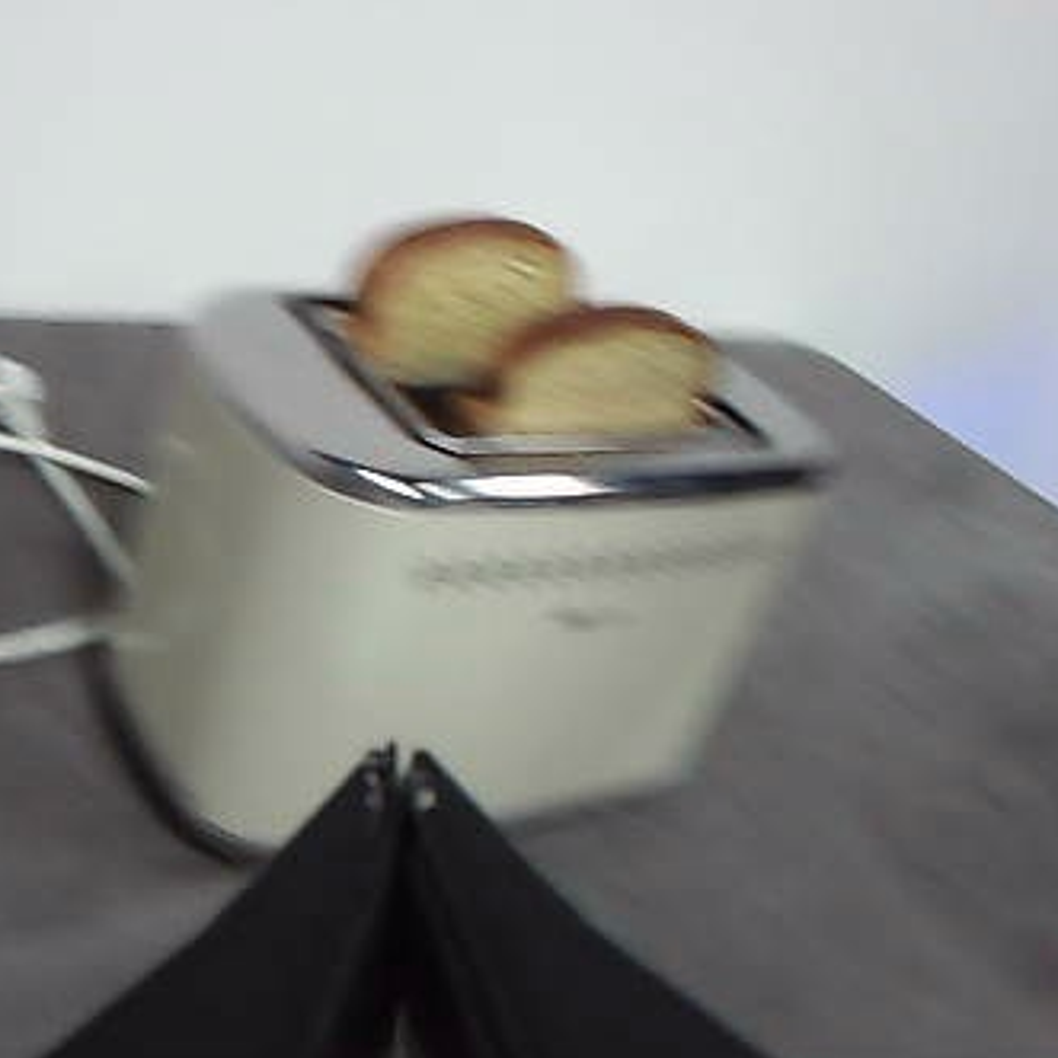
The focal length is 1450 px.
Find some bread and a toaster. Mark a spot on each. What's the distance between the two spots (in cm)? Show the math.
Bread: pixel (449, 289), depth ≈ 54.6 cm
Toaster: pixel (535, 608), depth ≈ 50.7 cm
Difference across the image ≈ 12.1 cm
Depth difference = 54.6 − 50.7 = 3.9 cm
Straight-line distance = √(difference across the image² + depth difference²) = √(12.1² + 3.9²) = 12.7 cm
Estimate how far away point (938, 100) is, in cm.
121.2
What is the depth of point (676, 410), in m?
0.530
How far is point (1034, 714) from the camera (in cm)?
81.3
